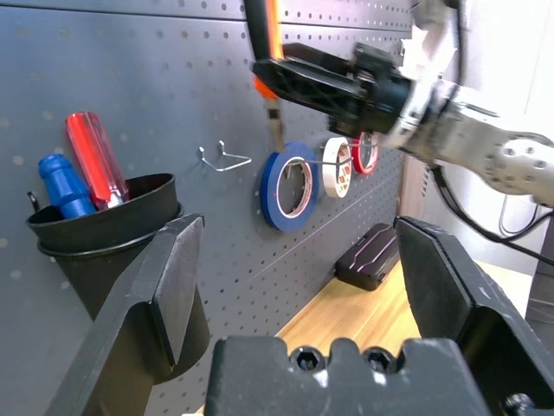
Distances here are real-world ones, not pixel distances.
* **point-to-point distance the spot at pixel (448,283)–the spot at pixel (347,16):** 20 in
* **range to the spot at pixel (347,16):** 19 in
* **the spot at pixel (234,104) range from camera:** 14 in
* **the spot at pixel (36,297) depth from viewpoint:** 10 in
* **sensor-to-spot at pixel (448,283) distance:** 3 in
